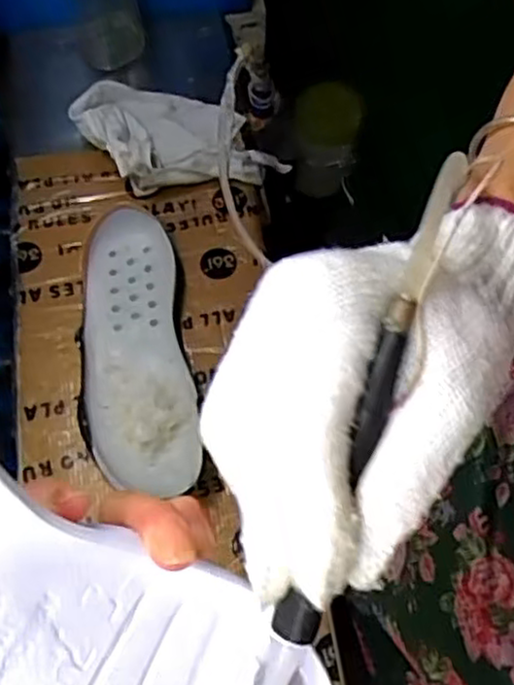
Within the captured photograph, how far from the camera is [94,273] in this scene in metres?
0.625

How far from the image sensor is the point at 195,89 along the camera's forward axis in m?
0.709

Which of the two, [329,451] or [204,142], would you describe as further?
[204,142]

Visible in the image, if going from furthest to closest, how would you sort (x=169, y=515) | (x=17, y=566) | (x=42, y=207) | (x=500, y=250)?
(x=42, y=207)
(x=500, y=250)
(x=169, y=515)
(x=17, y=566)

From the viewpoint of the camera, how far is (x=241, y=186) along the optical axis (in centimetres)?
67.6

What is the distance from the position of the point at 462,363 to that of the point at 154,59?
673mm

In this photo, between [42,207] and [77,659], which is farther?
[42,207]

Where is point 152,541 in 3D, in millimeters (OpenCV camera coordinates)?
(-32, 60, 216)

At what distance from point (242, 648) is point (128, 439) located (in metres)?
0.341

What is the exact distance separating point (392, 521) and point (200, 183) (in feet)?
1.695

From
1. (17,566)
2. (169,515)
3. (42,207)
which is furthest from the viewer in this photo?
(42,207)

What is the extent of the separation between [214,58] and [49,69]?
18.0 centimetres

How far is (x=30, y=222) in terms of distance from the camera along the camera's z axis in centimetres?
66.1

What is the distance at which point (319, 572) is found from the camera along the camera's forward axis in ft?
0.648

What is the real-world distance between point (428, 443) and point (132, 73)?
0.640 metres

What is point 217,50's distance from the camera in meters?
0.781

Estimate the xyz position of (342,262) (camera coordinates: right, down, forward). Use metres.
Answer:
(0.026, -0.024, 0.215)

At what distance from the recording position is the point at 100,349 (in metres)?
0.601

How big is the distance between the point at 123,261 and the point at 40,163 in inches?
5.67

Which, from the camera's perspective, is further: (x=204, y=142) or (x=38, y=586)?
(x=204, y=142)

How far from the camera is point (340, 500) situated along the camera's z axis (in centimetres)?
20.1

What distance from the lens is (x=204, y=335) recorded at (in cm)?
63.0

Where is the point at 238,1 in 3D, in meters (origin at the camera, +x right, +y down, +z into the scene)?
(-0.020, -0.378, 0.777)
